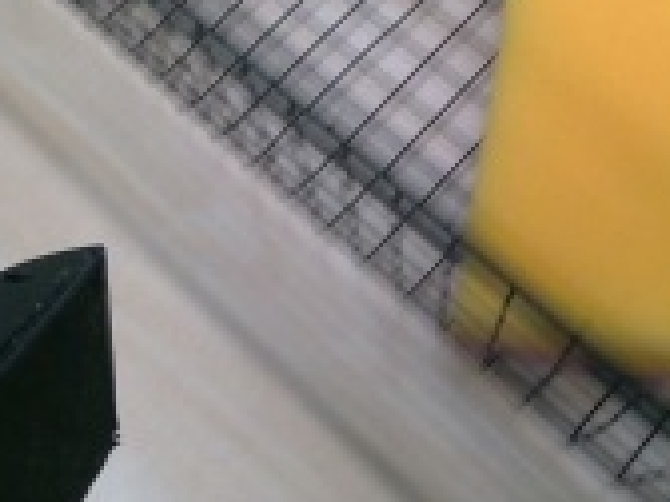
Point x=448, y=89 sits two hundred thirty-one millimetres from the camera.
The distance between the lens and point x=157, y=117 is two hundred thirty-seven millimetres.
The z-distance from the camera to point x=416, y=77 is two hundred thirty-three millimetres.
Point x=512, y=440 appears at a camera distance of two hundred one millimetres.
